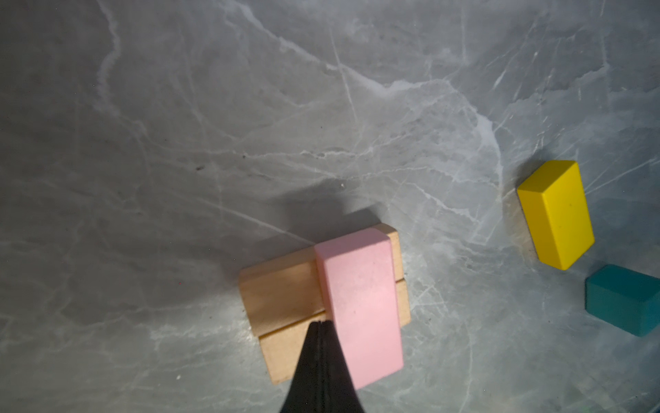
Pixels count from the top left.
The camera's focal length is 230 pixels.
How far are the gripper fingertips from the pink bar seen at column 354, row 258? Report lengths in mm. Roughly 34mm
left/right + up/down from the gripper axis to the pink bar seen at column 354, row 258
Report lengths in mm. Right by 13mm and up by 29mm
